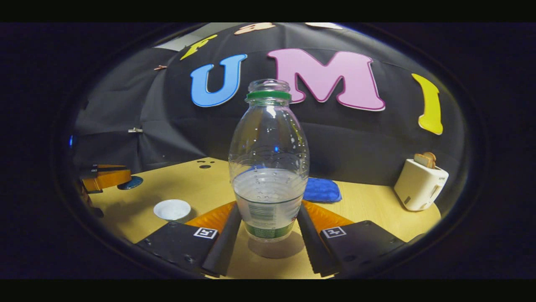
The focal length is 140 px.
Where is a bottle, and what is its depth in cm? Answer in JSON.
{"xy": [269, 150], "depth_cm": 8.9}
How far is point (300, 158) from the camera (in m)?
0.096
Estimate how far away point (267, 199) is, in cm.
9.8
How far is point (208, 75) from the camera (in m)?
0.526
